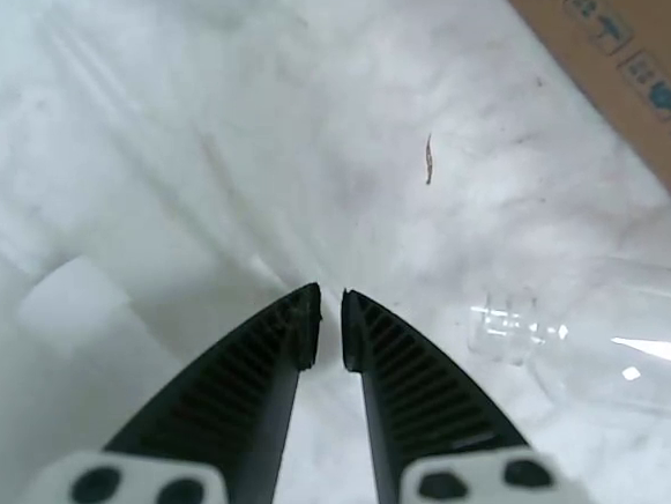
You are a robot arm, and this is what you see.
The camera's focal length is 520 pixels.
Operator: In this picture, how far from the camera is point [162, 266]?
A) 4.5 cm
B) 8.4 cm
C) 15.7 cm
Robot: C
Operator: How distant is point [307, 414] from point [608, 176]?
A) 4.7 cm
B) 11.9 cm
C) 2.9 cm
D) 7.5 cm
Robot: B
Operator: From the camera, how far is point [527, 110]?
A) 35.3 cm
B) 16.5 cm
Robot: B
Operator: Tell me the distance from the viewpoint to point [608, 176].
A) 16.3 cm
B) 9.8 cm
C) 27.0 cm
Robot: A
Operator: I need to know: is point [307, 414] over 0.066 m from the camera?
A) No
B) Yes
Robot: B
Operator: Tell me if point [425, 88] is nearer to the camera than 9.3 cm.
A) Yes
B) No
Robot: B
